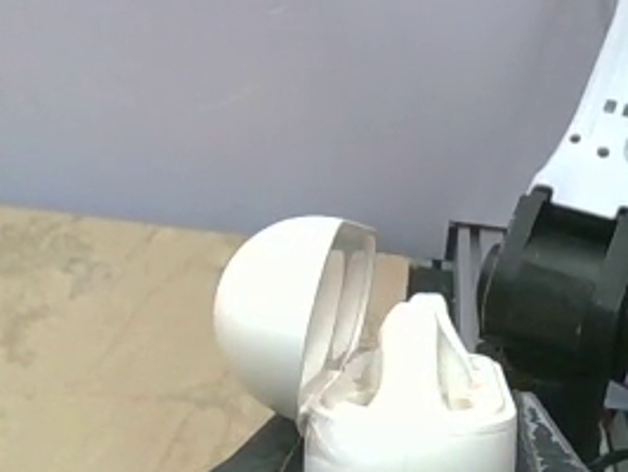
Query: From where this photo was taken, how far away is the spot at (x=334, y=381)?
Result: 10.3 cm from the camera.
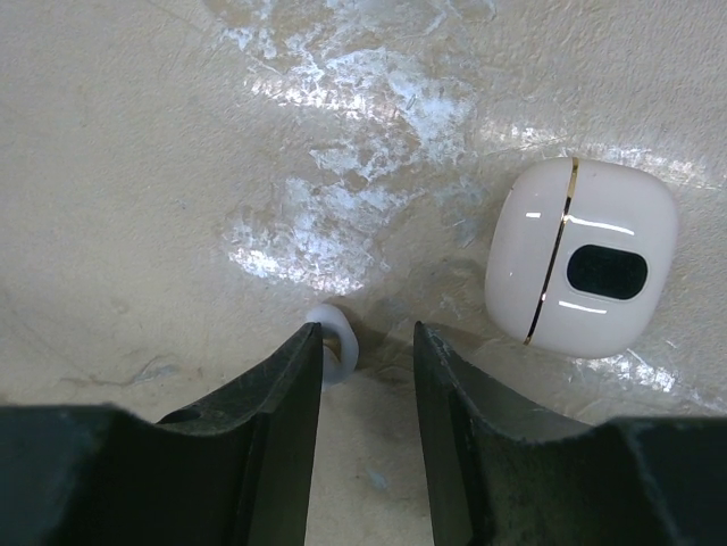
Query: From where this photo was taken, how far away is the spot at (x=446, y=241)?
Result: 14.4 cm from the camera.
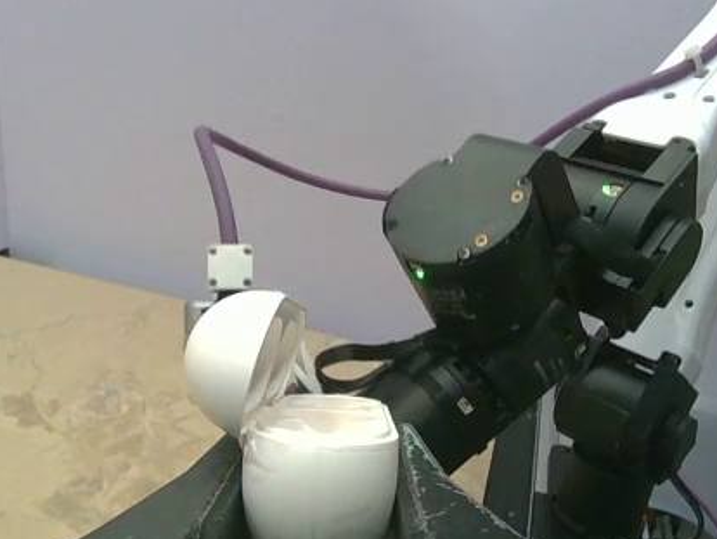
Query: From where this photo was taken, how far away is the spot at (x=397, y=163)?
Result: 75.5 cm from the camera.
